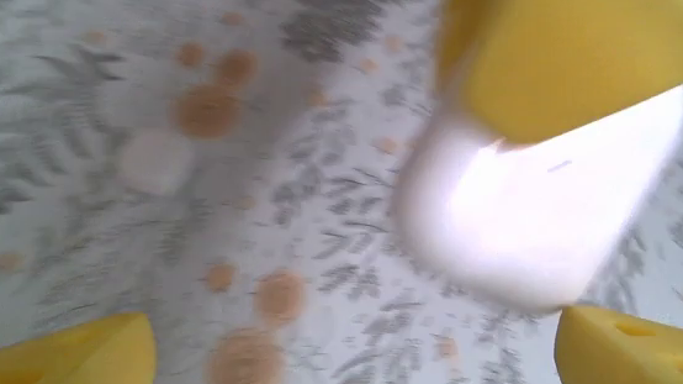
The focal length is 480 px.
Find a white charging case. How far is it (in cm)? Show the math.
Position in the image: (522, 224)
Edges: (439, 109), (634, 215)
Size in pixels = sqrt((634 - 439)**2 + (215 - 109)**2) = 222 px
True size ~ 4.1 cm
Depth = focal length * true size / size in pixels = 480 * 4.1 / 222 = 8.9 cm
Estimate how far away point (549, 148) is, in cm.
8.4
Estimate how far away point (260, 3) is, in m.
0.39
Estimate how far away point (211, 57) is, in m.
0.36
